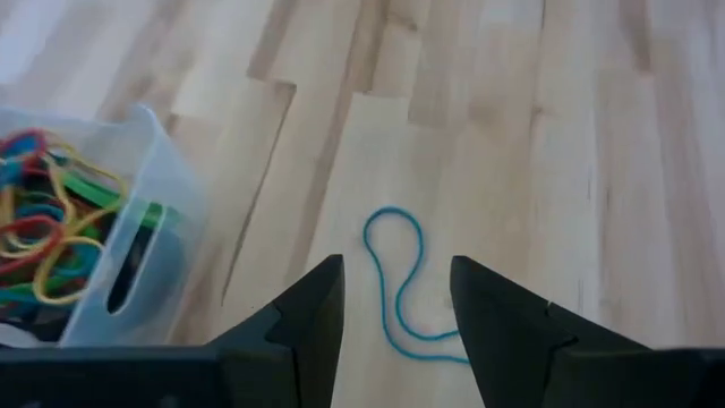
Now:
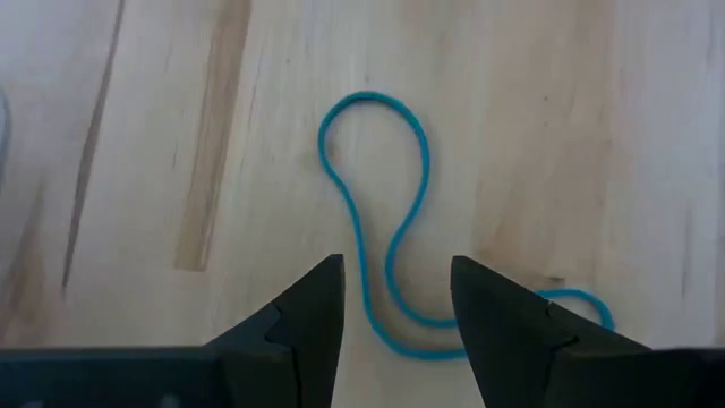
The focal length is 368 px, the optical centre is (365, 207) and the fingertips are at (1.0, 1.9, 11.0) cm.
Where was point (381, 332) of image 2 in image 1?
[393, 343]
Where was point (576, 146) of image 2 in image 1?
[508, 244]
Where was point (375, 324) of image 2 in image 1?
[389, 338]
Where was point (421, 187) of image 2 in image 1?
[418, 260]
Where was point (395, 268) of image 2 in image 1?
[402, 305]
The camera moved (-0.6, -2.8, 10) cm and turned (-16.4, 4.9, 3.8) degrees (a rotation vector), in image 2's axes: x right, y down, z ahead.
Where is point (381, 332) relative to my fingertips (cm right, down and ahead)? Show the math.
Same point in image 1: (393, 343)
Lens distortion: small
Corrected for the turn = (393, 343) rotated by (16.4, -4.9, -3.8) degrees = (366, 231)
Parallax in y = 231 - 332 = -101 px
Pixels from centre = 231 - 207 = 24 px
Depth = (focal length · move down - pixels from centre · move ahead) / parallax = (368 · (-2.8) - 24 · 10) / (-101) = (-1030.4 - 240) / (-101) = -1270.4 / (-101) = 12.6 cm
Right of the camera = (x - centre x) · depth / focal length = (381 - 365) · 12.6 / 368 = 0.5 cm
Down from the camera = (y - centre y) · depth / focal length = (332 - 207) · 12.6 / 368 = 4.3 cm
Offset = (right, down, depth) - fingertips = (0.5, 4.3, 12.6) - (1.0, 1.9, 11.0) = (-0.5, 2.4, 1.6) cm
Between the fingers? no
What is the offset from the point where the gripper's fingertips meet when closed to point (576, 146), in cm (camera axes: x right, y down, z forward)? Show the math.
Same point in image 1: (508, 244)
Lens distortion: small
Corrected for the turn = (508, 244) rotated by (16.4, -4.9, -3.8) degrees = (473, 130)
Parallax in x = 473 - 576 = -103 px
Pixels from centre = 473 - 365 = 108 px
Depth = (focal length · move right - pixels from centre · move ahead) / parallax = (368 · (-0.6) - 108 · 10) / (-103) = (-220.8 - 1080) / (-103) = -1300.8 / (-103) = 12.6 cm
Right of the camera = (x - centre x) · depth / focal length = (576 - 365) · 12.6 / 368 = 7.2 cm
Down from the camera = (y - centre y) · depth / focal length = (146 - 207) · 12.6 / 368 = -2.1 cm
Offset = (right, down, depth) - fingertips = (7.2, -2.1, 12.6) - (1.0, 1.9, 11.0) = (6.2, -4.0, 1.6) cm
Between the fingers? no
